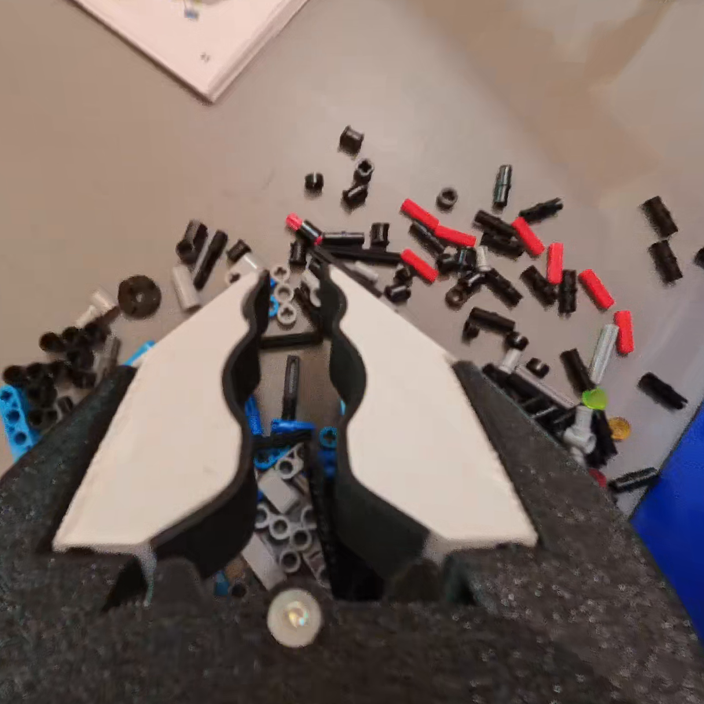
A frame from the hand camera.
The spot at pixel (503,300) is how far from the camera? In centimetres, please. 18.7 centimetres
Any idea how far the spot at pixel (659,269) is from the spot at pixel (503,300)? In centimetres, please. 6.3 centimetres
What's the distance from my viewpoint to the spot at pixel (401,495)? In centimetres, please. 7.2 centimetres
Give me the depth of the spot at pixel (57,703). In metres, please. 0.045 metres
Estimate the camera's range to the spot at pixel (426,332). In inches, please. 7.2 inches
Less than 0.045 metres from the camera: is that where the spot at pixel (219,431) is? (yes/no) No
